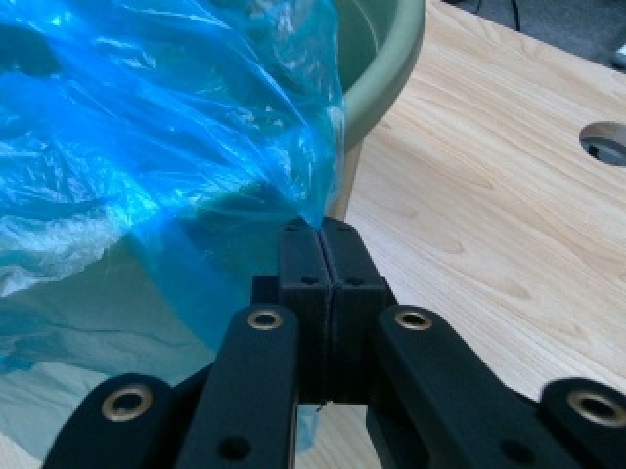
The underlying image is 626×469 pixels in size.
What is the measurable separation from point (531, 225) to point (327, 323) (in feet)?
0.943

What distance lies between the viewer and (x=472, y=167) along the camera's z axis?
1.163 feet

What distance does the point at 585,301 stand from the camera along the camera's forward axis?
0.290m

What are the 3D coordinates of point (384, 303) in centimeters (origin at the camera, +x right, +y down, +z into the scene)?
(1.3, 1.3, 8.1)

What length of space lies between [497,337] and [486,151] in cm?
15.9

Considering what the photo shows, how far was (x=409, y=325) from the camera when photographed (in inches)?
2.86

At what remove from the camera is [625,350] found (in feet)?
0.896

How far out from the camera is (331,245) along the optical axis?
96mm

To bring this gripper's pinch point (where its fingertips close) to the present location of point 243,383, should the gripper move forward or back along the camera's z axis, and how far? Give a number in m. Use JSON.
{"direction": "back", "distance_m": 0.055}

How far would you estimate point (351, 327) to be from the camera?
0.264 ft

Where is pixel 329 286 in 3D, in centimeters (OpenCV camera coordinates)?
(0.3, 1.0, 8.0)

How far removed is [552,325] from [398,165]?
0.521 feet

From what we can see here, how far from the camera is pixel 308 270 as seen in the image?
84mm

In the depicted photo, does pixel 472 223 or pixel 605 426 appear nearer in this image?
pixel 605 426

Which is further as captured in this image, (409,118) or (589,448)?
(409,118)

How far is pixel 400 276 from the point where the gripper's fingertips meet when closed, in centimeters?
20.1

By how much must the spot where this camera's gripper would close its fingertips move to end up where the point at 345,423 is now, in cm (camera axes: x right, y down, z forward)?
(2.1, 10.3, 13.7)

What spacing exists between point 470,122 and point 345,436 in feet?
0.914

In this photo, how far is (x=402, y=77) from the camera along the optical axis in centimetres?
12.4

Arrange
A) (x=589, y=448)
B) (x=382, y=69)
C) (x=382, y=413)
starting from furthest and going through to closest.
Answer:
1. (x=382, y=69)
2. (x=382, y=413)
3. (x=589, y=448)

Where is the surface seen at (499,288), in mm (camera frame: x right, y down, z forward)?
(124, 36, 297)

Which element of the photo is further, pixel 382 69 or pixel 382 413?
pixel 382 69

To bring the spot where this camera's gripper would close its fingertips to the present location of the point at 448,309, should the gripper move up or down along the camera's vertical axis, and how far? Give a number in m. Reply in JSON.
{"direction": "down", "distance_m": 0.043}

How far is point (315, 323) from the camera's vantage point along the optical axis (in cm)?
8.0

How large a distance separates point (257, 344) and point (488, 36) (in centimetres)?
47.8

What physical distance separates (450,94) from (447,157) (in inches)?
3.09

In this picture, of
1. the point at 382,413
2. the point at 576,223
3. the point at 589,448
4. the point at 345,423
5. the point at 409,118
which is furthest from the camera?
the point at 409,118
